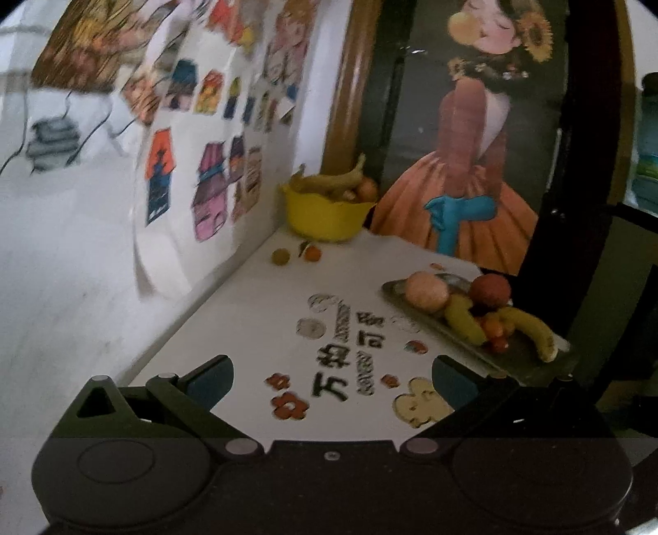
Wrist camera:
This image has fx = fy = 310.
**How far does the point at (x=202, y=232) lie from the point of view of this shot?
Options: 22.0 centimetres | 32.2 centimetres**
32.2 centimetres

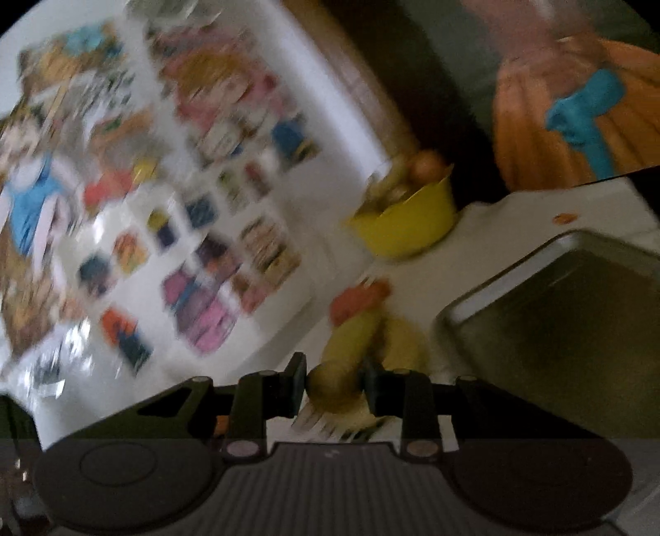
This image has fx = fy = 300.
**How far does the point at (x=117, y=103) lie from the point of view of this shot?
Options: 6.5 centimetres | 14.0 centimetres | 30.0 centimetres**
30.0 centimetres

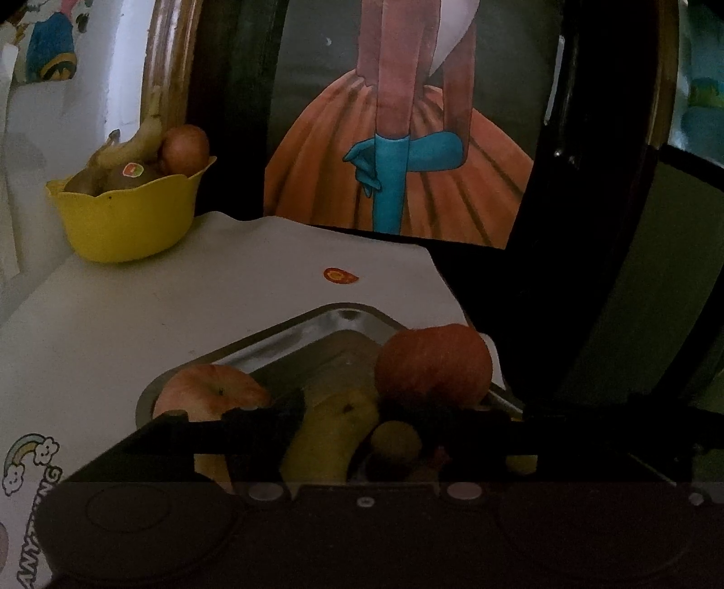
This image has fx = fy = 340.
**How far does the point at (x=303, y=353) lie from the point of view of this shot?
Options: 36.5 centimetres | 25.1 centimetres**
25.1 centimetres

